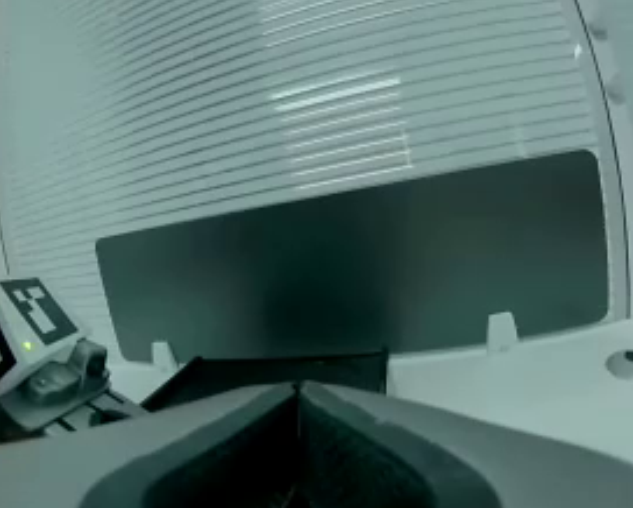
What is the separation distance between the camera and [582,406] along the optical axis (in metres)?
0.304

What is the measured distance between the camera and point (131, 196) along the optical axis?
57.3 cm

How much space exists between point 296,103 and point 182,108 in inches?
7.82

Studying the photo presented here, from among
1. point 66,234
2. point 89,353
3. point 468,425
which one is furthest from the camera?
point 66,234

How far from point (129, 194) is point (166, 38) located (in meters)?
0.287

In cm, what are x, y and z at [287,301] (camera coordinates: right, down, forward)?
(-4.2, 7.0, 50.9)

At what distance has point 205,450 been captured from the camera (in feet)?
0.227

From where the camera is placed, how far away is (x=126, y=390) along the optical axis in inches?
20.30

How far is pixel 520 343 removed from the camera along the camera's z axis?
450 millimetres

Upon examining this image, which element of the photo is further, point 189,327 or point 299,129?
point 189,327

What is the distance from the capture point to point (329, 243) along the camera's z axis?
1.571 feet

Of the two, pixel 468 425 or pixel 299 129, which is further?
pixel 299 129

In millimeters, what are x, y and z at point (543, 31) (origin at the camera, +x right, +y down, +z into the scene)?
(330, -308, 396)

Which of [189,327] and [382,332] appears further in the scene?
[189,327]

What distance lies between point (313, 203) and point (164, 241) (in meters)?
0.253

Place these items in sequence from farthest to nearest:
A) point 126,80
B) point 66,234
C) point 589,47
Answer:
point 66,234, point 126,80, point 589,47

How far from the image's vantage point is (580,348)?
1.317 ft

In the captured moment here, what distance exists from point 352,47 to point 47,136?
64.3 centimetres

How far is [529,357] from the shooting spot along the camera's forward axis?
1.377 ft

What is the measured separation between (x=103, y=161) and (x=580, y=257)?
790mm

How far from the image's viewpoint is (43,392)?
0.167m

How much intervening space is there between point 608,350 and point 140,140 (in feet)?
2.537

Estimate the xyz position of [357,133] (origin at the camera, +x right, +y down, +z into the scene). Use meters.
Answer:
(0.059, -0.170, 0.479)
